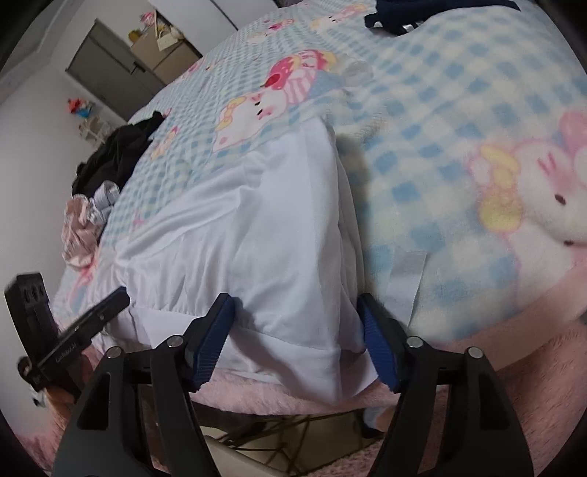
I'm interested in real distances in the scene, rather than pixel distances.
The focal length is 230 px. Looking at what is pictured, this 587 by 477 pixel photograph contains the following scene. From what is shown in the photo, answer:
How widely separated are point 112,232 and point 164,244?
0.998ft

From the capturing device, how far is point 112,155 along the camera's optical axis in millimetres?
446

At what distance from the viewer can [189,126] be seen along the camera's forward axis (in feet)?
1.210

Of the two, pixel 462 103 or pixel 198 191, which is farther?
pixel 198 191

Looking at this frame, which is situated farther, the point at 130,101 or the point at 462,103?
the point at 130,101

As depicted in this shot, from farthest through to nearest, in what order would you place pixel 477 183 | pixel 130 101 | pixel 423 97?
1. pixel 130 101
2. pixel 423 97
3. pixel 477 183

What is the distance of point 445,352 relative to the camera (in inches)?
2.52

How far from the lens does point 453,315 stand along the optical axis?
79 mm

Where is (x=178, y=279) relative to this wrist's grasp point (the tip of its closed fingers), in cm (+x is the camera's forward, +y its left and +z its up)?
(1.8, 8.3, 0.7)

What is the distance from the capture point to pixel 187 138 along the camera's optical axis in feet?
1.093

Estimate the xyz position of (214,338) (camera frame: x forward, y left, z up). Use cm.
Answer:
(8.3, 3.2, -4.1)

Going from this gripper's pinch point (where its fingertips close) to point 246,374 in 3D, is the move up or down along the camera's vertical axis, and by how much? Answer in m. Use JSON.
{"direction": "down", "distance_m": 0.051}

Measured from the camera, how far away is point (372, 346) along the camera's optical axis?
0.268ft

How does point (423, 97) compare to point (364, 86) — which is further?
point (364, 86)

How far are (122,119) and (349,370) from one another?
342.5cm

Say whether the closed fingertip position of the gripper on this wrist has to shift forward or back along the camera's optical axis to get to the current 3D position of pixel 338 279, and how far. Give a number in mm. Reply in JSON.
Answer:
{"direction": "back", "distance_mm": 37}

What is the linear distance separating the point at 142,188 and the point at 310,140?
0.356 meters

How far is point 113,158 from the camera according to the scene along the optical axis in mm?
450

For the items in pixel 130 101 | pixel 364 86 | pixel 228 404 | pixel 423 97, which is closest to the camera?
pixel 423 97

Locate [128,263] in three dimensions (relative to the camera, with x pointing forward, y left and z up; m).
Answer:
(0.226, 0.204, -0.030)

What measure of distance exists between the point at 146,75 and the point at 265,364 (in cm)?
301.0

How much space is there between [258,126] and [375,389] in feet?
0.819

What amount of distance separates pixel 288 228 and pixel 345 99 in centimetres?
13.5

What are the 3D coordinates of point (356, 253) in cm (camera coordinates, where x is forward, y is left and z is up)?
(10.9, -3.2, -0.7)

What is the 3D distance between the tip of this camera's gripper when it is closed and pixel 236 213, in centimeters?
6.3

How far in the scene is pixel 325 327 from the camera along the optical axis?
8.7 centimetres

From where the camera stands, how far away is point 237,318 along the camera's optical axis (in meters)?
0.111
